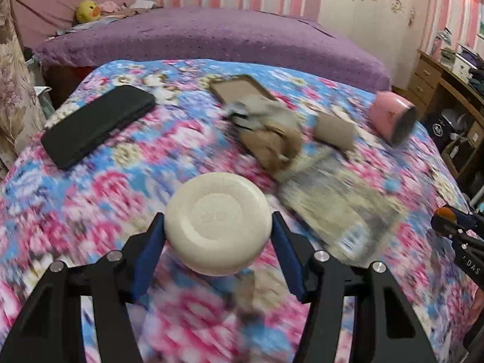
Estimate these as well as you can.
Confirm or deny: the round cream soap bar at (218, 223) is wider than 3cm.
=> yes
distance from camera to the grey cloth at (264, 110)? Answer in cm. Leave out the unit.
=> 22.1
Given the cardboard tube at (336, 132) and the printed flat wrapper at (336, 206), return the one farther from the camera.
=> cardboard tube
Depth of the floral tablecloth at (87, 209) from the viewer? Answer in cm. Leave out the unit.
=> 15.4
